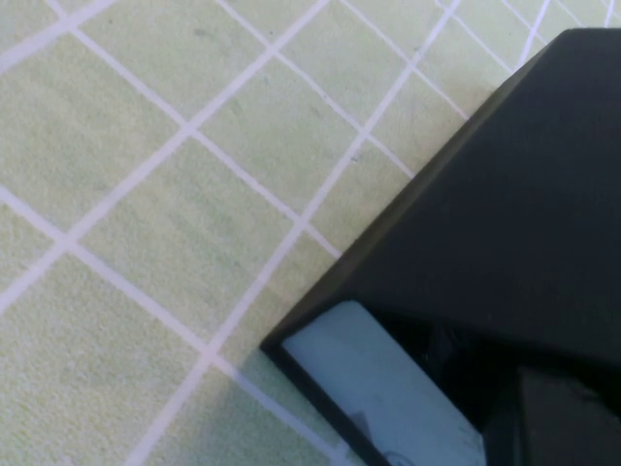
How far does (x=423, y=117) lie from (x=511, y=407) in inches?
5.40

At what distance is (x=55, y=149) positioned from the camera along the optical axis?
13.4cm

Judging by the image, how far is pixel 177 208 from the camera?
0.143m

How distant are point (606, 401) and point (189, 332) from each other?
0.274 feet

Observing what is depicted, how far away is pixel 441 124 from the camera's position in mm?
214

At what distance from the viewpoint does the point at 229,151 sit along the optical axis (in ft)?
0.522

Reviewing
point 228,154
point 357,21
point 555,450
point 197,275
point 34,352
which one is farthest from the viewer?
point 357,21

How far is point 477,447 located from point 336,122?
10.7cm

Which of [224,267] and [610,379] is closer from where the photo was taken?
[610,379]

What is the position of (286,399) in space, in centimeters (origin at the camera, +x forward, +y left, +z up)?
(13.6, 0.5, -3.7)

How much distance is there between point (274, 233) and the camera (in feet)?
0.508

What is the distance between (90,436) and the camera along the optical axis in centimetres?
11.3

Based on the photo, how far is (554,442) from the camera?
7.2 cm

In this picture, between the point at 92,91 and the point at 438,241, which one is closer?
the point at 438,241

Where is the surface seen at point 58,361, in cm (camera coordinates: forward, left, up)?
(11.5, 4.8, -2.4)

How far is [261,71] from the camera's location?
0.586 ft

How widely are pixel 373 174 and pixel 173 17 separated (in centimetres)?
7.5
